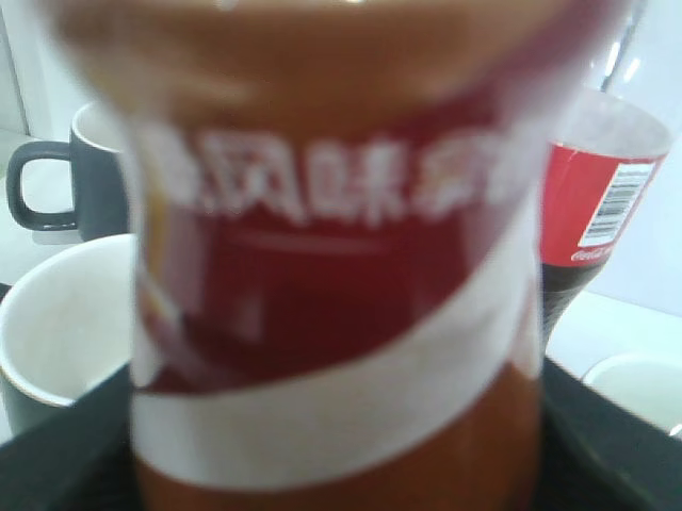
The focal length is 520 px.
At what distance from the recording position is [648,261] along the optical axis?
0.33 metres

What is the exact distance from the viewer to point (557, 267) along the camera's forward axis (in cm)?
19.8

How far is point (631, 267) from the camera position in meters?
0.33
